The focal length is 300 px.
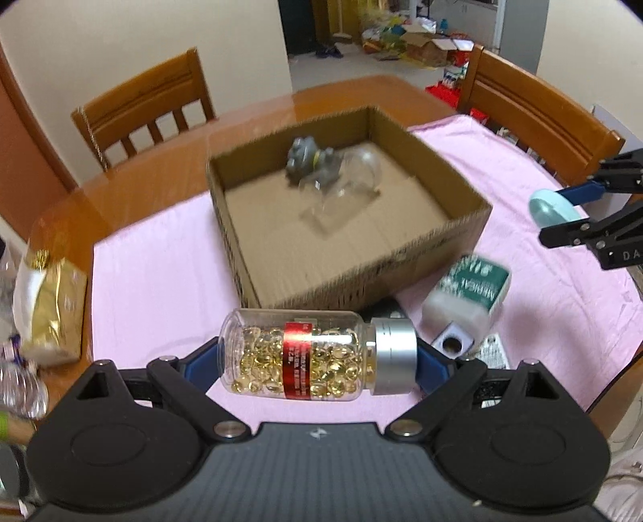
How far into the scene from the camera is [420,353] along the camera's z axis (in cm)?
11.9

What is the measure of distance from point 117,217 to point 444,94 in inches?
69.08

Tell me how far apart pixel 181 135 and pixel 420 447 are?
2.163ft

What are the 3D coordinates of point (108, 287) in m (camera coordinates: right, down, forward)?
(-0.290, 0.023, 0.340)

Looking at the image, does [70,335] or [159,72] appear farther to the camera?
[159,72]

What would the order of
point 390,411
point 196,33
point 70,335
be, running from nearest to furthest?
point 390,411 → point 70,335 → point 196,33

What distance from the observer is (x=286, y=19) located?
2.635 metres

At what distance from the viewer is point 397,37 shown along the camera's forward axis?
2438mm

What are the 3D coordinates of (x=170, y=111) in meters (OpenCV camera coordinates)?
(-0.408, -0.441, 0.671)

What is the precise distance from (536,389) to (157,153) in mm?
652

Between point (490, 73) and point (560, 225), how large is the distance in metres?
0.523

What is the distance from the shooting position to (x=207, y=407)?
6.7 cm

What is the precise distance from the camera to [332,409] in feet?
0.807

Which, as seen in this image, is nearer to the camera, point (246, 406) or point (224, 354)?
point (224, 354)

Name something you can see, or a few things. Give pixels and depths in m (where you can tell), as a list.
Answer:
- clear shell (363,170)
- clear capsule bottle (297,355)
- small white cube (452,343): 0.222 m
- pink cloth (161,260): 0.354 m
- open cardboard box (462,192): 0.287 m
- gold bag (52,297)

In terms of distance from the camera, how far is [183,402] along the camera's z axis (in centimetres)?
6.8

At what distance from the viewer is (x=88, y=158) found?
161.0cm

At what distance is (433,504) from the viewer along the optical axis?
3.6 centimetres
